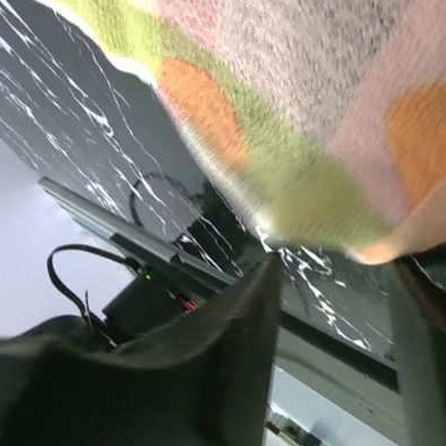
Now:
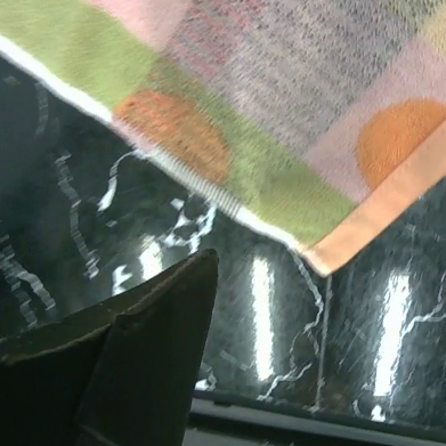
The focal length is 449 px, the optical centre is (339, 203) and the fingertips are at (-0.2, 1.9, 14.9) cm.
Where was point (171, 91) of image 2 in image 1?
[187, 60]
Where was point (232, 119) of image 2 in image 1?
[243, 94]
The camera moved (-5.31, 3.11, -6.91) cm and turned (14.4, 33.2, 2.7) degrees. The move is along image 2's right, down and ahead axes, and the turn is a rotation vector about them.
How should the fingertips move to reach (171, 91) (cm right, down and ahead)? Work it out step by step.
Same point in image 1: (187, 60)
Lens distortion: small
With the camera's turn undone = (187, 60) rotated by (-14.4, -33.2, -2.7) degrees = (-216, 158)
Shift in x = -216 − 171 = -387 px
Pixels from centre = -216 − 339 = -555 px
Depth = (focal length × move right − pixels from centre × move ahead) ÷ shift = (449 × (-5.31) − (-555) × (-6.91)) ÷ (-387) = (-2384.19 − 3835.05) ÷ (-387) = -6219.24 ÷ (-387) = 16.1 cm
Right of the camera = (x − centre x) × depth ÷ focal length = (171 − 339) × 16.1 ÷ 449 = -6.0 cm
Down from the camera = (y − centre y) × depth ÷ focal length = (91 − 203) × 16.1 ÷ 449 = -4.0 cm
Offset = (right, down, depth) − fingertips = (-6.0, -4.0, 16.1) − (-0.2, 1.9, 14.9) = (-5.8, -5.9, 1.2) cm
If I closed now, would that point be between the fingertips? no
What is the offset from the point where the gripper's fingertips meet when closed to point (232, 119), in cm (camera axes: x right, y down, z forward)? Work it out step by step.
Same point in image 1: (243, 94)
Lens distortion: small
With the camera's turn undone = (243, 94) rotated by (-14.4, -33.2, -2.7) degrees = (-109, 207)
Shift in x = -109 − 232 = -341 px
Pixels from centre = -109 − 339 = -448 px
Depth = (focal length × move right − pixels from centre × move ahead) ÷ shift = (449 × (-5.31) − (-448) × (-6.91)) ÷ (-341) = (-2384.19 − 3095.68) ÷ (-341) = -5479.87 ÷ (-341) = 16.1 cm
Right of the camera = (x − centre x) × depth ÷ focal length = (232 − 339) × 16.1 ÷ 449 = -3.8 cm
Down from the camera = (y − centre y) × depth ÷ focal length = (119 − 203) × 16.1 ÷ 449 = -3.0 cm
Offset = (right, down, depth) − fingertips = (-3.8, -3.0, 16.1) − (-0.2, 1.9, 14.9) = (-3.6, -4.9, 1.2) cm
If I closed now, would that point be between the fingertips? no
